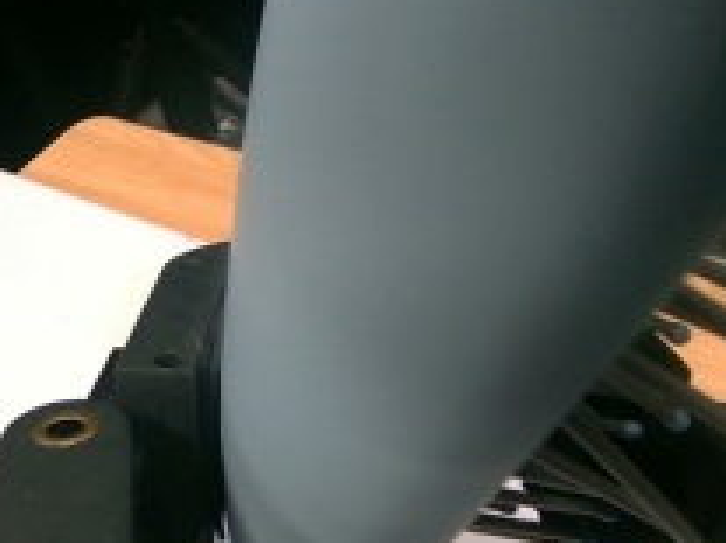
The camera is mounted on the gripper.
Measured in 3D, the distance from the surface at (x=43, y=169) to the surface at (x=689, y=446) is 57 centimeters.
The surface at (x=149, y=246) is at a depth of 46 centimeters.
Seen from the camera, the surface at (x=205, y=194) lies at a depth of 52 centimeters.
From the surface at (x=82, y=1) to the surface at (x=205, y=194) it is 106 centimeters.
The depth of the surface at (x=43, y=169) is 56 centimeters.
